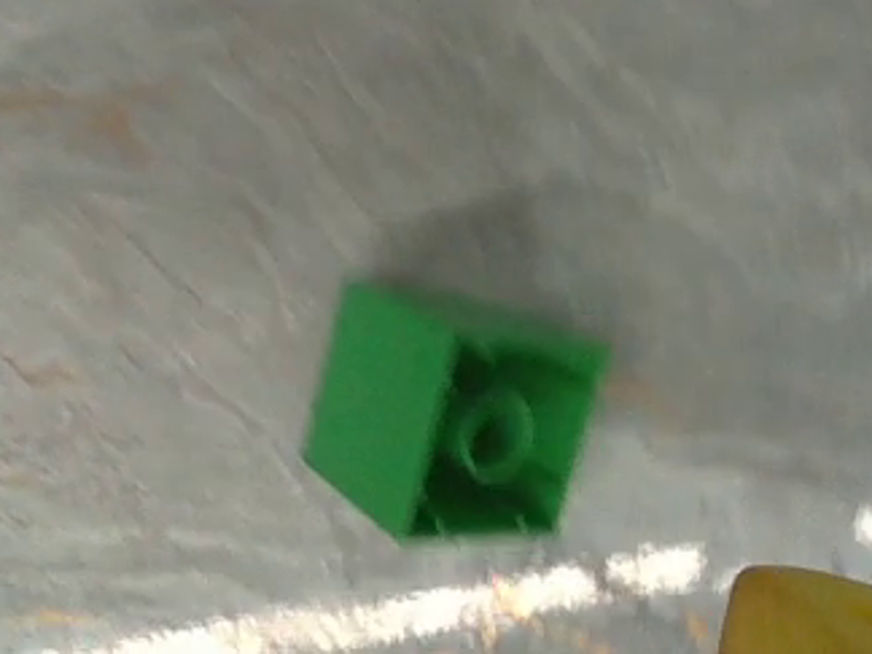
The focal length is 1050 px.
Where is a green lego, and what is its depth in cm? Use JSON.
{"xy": [453, 405], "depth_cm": 15.5}
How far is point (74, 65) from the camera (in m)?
0.190
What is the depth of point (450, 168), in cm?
17.3
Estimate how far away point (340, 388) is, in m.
0.165
